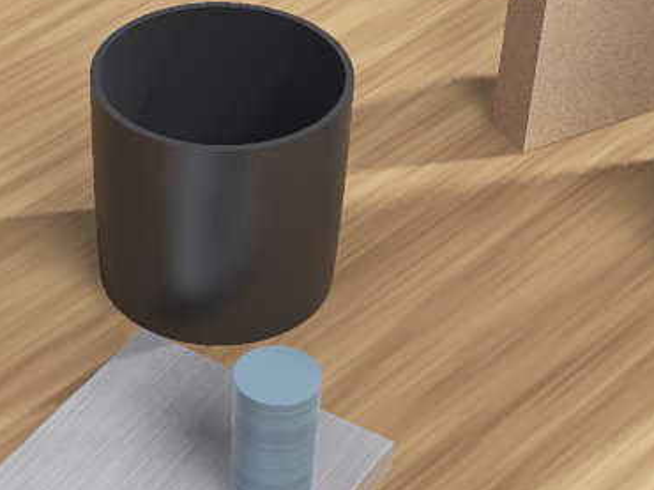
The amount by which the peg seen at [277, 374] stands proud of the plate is 50 millimeters.
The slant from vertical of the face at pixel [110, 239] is 2 degrees.
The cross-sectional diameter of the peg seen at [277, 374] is 26 millimeters.
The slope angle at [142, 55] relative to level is 90 degrees.
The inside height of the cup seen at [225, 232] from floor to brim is 82 millimeters.
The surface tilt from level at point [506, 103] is 90 degrees.
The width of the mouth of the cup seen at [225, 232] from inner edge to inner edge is 82 millimeters.
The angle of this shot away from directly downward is 51 degrees.
